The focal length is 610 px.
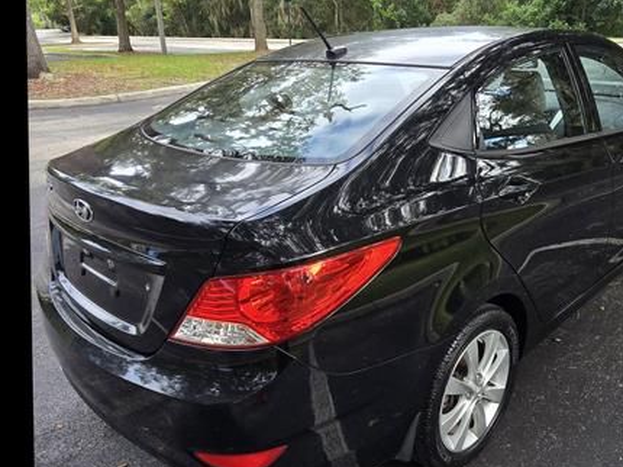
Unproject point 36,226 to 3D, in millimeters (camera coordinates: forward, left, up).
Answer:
(5135, 2186, 47)

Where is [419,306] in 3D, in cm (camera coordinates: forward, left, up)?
(191, -34, -23)

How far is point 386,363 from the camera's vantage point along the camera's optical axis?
6.09 feet

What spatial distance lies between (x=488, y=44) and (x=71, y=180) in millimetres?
1684

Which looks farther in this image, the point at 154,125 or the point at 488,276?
the point at 154,125

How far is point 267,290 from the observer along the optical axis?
5.38ft

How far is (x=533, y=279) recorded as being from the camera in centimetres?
240

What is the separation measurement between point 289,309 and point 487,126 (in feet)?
3.69

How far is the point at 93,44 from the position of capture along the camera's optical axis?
3238 cm

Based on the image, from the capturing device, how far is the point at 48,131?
369 inches

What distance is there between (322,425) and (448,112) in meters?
1.16

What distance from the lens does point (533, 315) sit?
8.08 ft

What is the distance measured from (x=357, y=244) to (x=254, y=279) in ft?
1.04

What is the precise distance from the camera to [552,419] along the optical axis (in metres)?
2.49

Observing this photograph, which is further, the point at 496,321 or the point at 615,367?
the point at 615,367

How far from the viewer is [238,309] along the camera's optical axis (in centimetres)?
166

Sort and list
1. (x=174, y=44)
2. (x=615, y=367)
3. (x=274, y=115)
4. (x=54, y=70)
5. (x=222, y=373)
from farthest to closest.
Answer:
(x=174, y=44)
(x=54, y=70)
(x=615, y=367)
(x=274, y=115)
(x=222, y=373)

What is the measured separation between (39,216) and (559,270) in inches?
173

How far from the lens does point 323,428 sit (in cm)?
176

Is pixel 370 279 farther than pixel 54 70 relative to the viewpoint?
No

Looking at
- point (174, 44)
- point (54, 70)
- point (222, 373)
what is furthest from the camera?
point (174, 44)

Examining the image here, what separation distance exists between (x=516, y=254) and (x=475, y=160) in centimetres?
41

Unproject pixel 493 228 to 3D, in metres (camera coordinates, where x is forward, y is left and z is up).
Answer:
(2.15, -0.66, 0.02)
